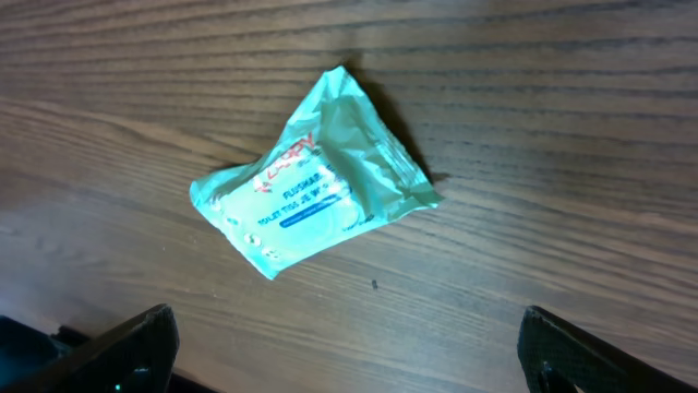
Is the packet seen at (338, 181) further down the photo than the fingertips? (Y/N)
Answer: N
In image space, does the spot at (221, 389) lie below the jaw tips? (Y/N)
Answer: Y
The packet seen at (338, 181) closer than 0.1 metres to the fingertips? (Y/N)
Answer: Y
